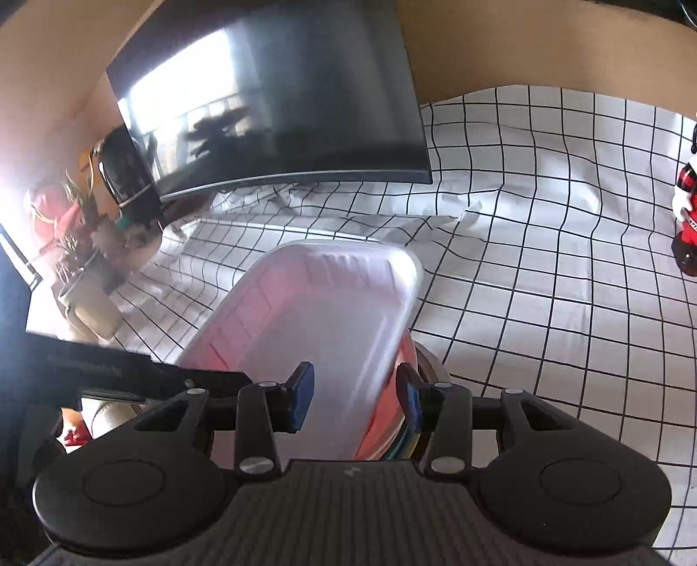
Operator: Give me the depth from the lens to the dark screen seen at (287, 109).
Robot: About 397 millimetres.
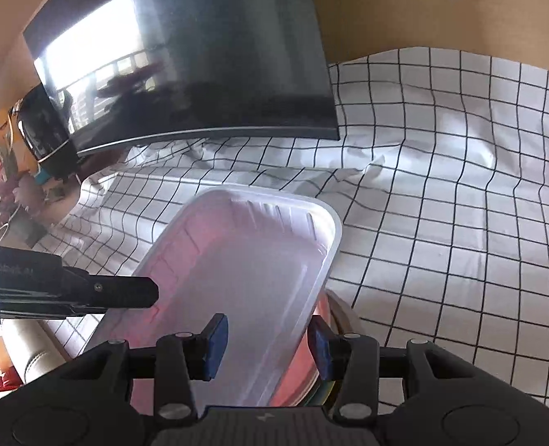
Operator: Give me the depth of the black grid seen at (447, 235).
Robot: About 344 millimetres.
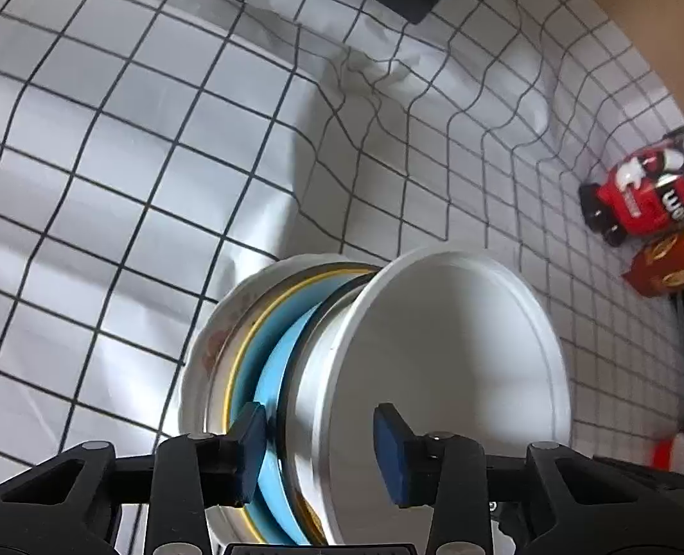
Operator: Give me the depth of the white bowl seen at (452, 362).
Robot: About 204 millimetres.
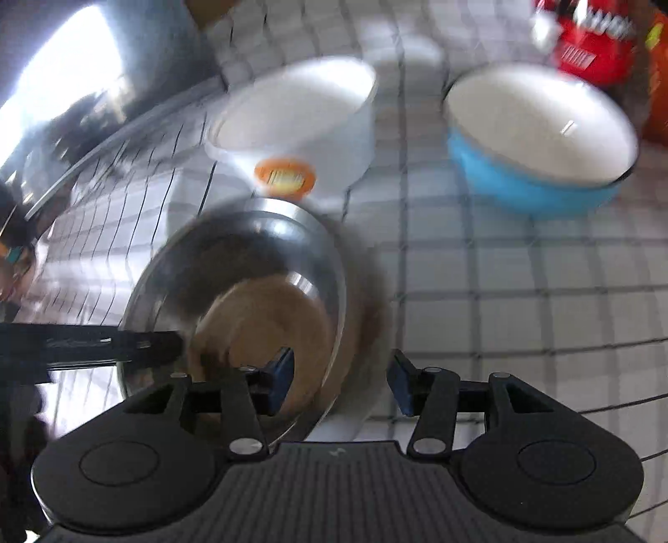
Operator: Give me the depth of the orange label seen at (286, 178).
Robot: About 223 millimetres.
